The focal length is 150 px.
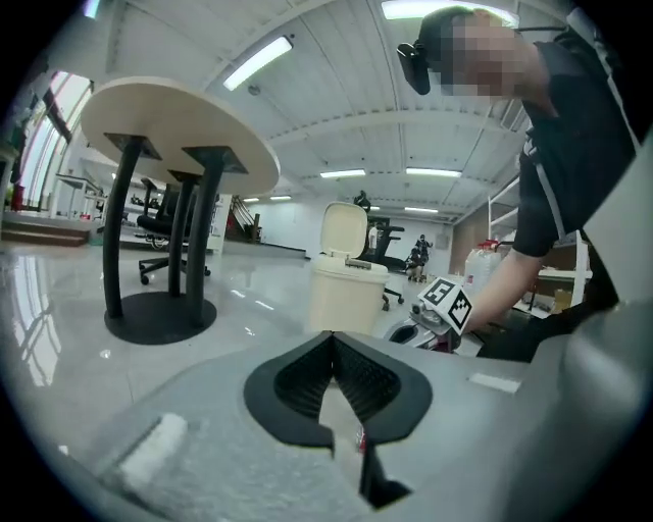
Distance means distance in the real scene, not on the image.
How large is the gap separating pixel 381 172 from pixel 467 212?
3.428m

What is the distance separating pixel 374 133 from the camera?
7.984ft

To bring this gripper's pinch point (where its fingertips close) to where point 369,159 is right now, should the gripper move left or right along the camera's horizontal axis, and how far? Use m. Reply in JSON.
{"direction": "right", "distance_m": 1.018}

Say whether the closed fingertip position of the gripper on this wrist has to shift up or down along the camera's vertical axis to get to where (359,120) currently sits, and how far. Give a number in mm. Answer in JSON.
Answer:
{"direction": "up", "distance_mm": 2355}

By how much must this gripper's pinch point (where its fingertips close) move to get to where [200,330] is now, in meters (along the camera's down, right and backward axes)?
(0.252, -0.531, -0.383)

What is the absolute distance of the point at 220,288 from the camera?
41.32 inches

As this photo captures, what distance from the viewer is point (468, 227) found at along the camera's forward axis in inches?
159.07

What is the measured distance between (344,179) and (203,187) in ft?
15.658

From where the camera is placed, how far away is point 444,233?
5.059 meters

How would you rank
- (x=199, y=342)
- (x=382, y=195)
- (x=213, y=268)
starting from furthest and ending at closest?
(x=382, y=195) > (x=213, y=268) > (x=199, y=342)

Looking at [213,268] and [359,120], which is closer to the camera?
[213,268]

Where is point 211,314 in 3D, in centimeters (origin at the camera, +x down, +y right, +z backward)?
(29.0, -58.0, -64.0)

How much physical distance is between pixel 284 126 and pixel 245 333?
3.649 m

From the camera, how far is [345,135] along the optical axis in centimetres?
264.2

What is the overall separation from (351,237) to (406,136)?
3.107 metres

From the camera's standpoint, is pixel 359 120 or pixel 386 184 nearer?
pixel 359 120

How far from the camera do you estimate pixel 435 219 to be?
5118 mm

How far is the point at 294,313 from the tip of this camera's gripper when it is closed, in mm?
900

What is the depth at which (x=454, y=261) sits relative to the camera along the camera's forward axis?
190.87 inches

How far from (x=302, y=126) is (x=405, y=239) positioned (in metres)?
4.966

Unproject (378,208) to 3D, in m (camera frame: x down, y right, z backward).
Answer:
(-1.872, 1.939, -5.648)

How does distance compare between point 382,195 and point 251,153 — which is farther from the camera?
point 382,195

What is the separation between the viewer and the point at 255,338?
572mm

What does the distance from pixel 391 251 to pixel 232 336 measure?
5.869 meters

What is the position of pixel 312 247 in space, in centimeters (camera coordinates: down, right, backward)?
(-34.4, -53.3, -544.4)

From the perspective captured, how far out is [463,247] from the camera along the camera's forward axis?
14.106 ft

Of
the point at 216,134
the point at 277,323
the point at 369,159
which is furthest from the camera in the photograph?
the point at 369,159
